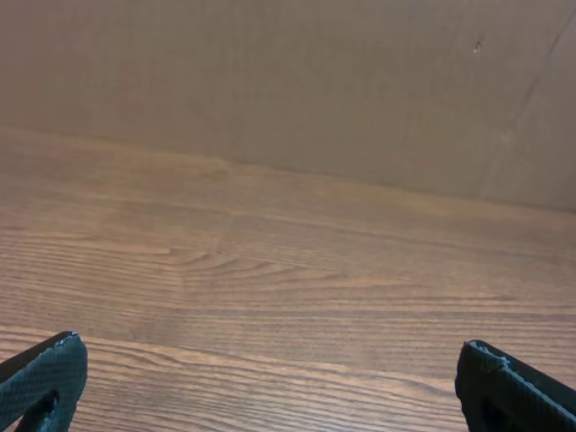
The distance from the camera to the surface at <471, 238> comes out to 530 millimeters.
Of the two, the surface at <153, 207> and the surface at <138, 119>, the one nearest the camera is the surface at <153, 207>.
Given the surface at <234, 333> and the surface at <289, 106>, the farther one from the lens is the surface at <289, 106>.
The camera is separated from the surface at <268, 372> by 291 millimeters.
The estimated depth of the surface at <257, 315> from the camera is 339 millimeters.
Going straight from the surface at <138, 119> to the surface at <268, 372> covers 443 millimeters.
